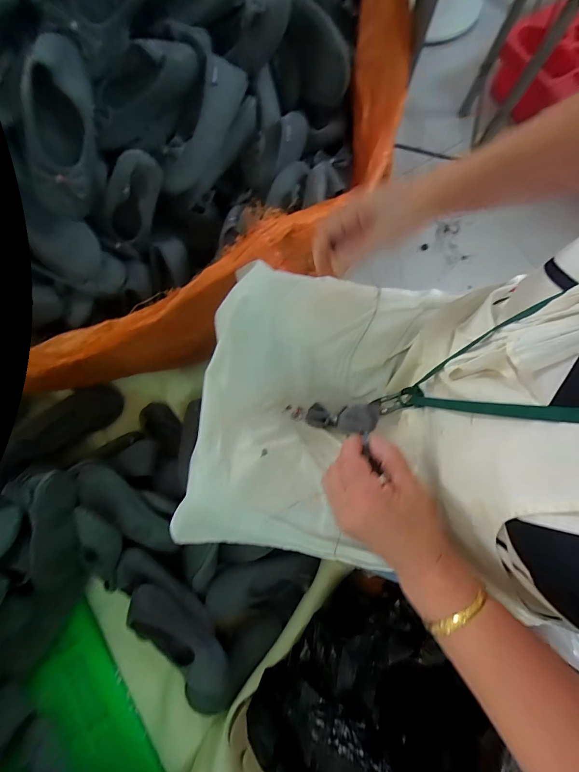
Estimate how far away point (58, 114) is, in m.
0.53
